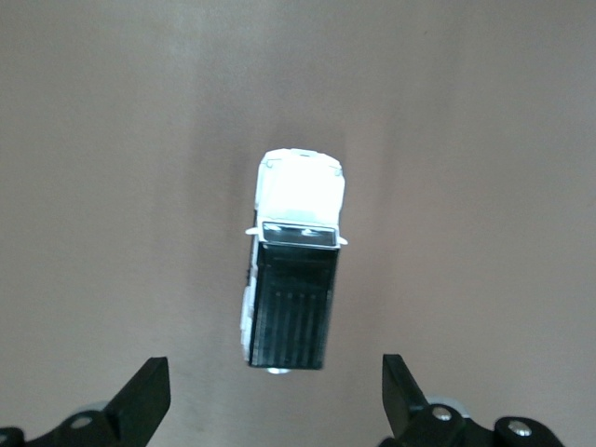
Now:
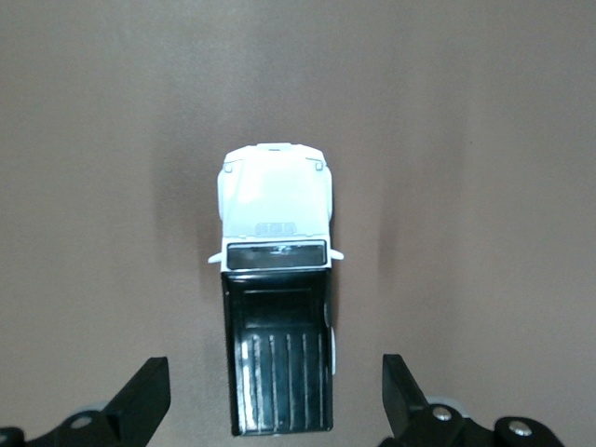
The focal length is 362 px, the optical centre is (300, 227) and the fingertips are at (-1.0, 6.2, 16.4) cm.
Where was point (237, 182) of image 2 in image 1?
[275, 176]
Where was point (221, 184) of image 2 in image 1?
[261, 176]
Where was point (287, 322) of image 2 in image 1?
[303, 284]
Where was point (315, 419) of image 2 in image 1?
[312, 360]
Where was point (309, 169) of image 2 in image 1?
[330, 174]
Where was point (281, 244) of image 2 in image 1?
[303, 227]
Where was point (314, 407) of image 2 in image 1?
[312, 351]
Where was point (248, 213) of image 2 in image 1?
[280, 201]
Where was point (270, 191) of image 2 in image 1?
[299, 186]
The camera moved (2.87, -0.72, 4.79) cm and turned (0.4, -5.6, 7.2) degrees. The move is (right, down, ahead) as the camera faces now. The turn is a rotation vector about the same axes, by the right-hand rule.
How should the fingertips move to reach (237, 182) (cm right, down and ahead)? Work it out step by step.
Same point in image 1: (275, 176)
Lens distortion: small
With the camera's turn undone = (275, 176) rotated by (-0.4, 5.6, -7.2) degrees = (304, 180)
Shift in x = 304 - 237 = 67 px
Pixels from centre = 304 - 300 = 4 px
Depth = (focal length × move right - pixels from centre × move ahead) / shift = (362 × 2.87 - 4 × 4.79) / 67 = (1038.94 - 19.16) / 67 = 1019.78 / 67 = 15.2 cm
Right of the camera = (x - centre x) × depth / focal length = (237 - 300) × 15.2 / 362 = -2.6 cm
Down from the camera = (y - centre y) × depth / focal length = (182 - 227) × 15.2 / 362 = -1.9 cm
Offset = (right, down, depth) - fingertips = (-2.6, -1.9, 15.2) - (-1.0, 6.2, 16.4) = (-1.6, -8.1, -1.2) cm
If I closed now, would that point be between the fingertips? no
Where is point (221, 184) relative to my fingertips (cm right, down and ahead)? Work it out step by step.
Same point in image 1: (261, 176)
Lens distortion: small
With the camera's turn undone = (261, 176) rotated by (-0.4, 5.6, -7.2) degrees = (291, 182)
Shift in x = 291 - 221 = 70 px
Pixels from centre = 291 - 300 = -9 px
Depth = (focal length × move right - pixels from centre × move ahead) / shift = (362 × 2.87 - (-9) × 4.79) / 70 = (1038.94 - (-43.11)) / 70 = 1082.05 / 70 = 15.5 cm
Right of the camera = (x - centre x) × depth / focal length = (221 - 300) × 15.5 / 362 = -3.4 cm
Down from the camera = (y - centre y) × depth / focal length = (184 - 227) × 15.5 / 362 = -1.8 cm
Offset = (right, down, depth) - fingertips = (-3.4, -1.8, 15.5) - (-1.0, 6.2, 16.4) = (-2.4, -8.0, -0.9) cm
If I closed now, would that point be between the fingertips? no
